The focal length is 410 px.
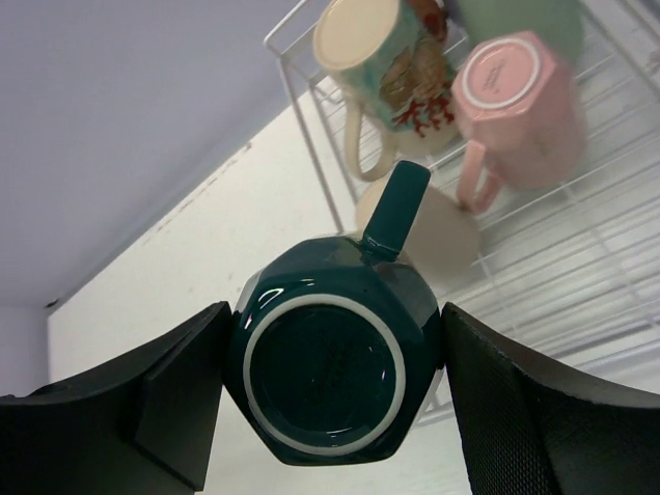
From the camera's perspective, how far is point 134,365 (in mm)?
87

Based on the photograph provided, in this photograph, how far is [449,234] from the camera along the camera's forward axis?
1.048 ft

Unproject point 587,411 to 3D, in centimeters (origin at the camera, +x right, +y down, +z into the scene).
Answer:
(3.7, 2.4, 5.7)

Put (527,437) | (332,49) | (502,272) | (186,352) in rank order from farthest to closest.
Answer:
(502,272) > (332,49) > (186,352) > (527,437)

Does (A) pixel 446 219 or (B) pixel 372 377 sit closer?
(B) pixel 372 377

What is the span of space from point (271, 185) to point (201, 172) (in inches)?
6.77

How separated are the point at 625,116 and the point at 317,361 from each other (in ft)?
1.233

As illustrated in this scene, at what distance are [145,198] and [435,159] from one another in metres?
0.519

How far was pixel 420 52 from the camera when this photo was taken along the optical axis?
0.997 ft

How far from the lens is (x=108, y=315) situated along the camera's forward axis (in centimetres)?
76.3

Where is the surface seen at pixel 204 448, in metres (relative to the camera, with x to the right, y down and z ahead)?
(-0.036, 0.058, 0.116)

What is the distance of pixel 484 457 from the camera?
0.327 ft

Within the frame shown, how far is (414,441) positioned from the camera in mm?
395

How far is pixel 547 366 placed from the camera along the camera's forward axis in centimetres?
8.4

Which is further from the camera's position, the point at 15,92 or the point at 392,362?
the point at 15,92

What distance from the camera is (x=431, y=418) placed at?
39.0 cm

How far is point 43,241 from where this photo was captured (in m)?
0.743

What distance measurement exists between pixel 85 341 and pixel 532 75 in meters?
0.862

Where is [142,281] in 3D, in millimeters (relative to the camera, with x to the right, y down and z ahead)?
(-328, 60, 718)

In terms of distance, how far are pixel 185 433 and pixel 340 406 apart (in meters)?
0.042

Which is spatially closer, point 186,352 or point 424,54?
point 186,352

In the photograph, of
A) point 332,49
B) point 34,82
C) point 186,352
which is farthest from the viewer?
point 34,82

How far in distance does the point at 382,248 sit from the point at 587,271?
28.0 centimetres
